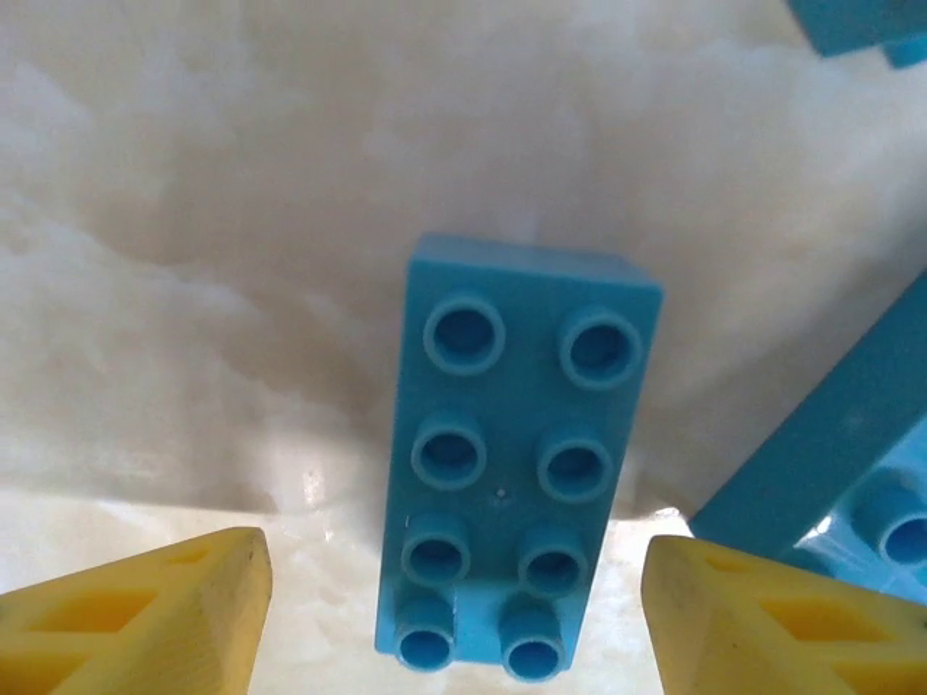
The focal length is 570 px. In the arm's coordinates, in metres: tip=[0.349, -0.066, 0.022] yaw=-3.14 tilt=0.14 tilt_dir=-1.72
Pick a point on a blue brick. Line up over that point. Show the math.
Blue brick: at (514, 478)
Going straight down, the gripper lands at: (458, 560)
Offset right in the image ~ 0.007 m
Offset up in the image ~ 0.022 m
Image right, in the arm's axes = (cos(yaw), sin(yaw)) = (cos(-3.14), sin(-3.14)) = (-1.000, -0.002)
Image up, in the arm's axes = (-sin(yaw), cos(yaw)) = (0.002, -1.000)
Move = offset right * image right + offset up * image up = 0.007 * (-1.000, -0.002) + 0.022 * (0.002, -1.000) = (-0.007, -0.022) m
New position = tip + move = (0.349, -0.066) + (-0.007, -0.022) = (0.342, -0.088) m
Length of the move = sqrt((-0.007)**2 + (-0.022)**2) = 0.023 m
Lined up before the move (within 0.02 m)? 0.023 >= 0.02, so no
